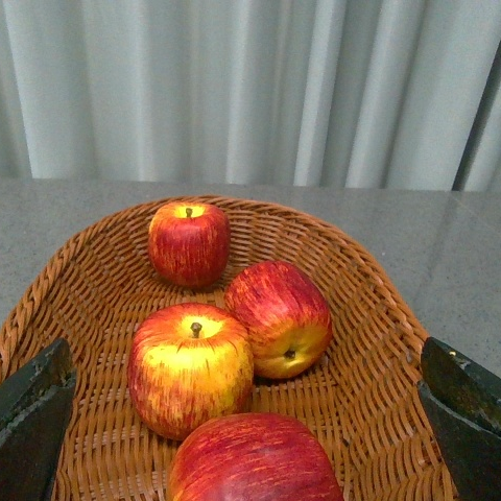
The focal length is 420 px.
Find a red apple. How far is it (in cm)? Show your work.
Position in the image: (257, 456)
Opposite edges: (174, 457), (327, 457)
Apparent size = 327 - 174 = 153 px
Physical size: about 6.1 cm
Distance from the camera = focal length * physical size / apparent size = 420 * 6.1 / 153 = 16.7 cm
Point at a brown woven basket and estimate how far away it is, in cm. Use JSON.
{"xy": [99, 287], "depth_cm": 33.3}
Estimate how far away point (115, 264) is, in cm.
35.6
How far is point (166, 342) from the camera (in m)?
0.21
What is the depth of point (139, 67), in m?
0.56
